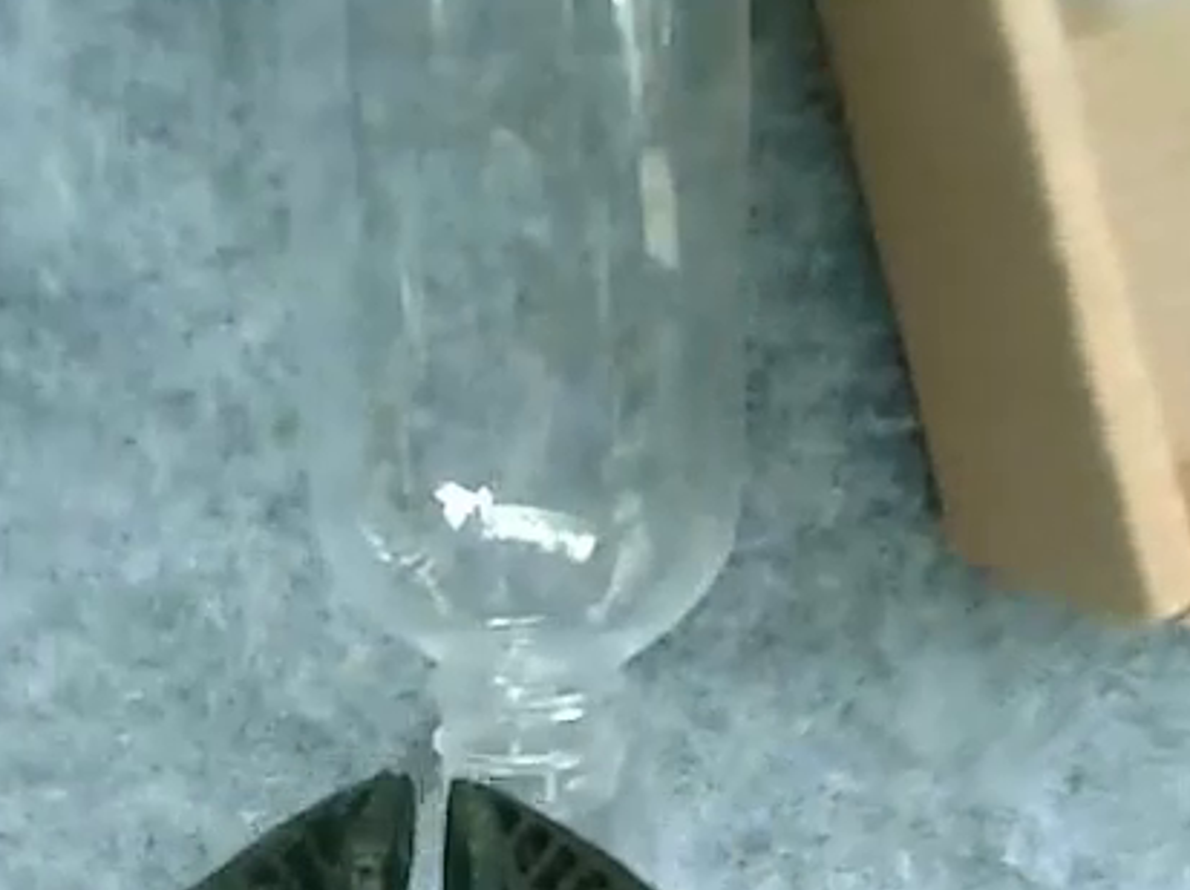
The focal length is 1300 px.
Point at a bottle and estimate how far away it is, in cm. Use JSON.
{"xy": [511, 90], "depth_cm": 13.6}
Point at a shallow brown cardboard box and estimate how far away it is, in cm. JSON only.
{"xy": [1145, 214], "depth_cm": 14.7}
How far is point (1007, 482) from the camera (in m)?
0.128
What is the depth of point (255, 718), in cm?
14.7
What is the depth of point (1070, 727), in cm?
15.8
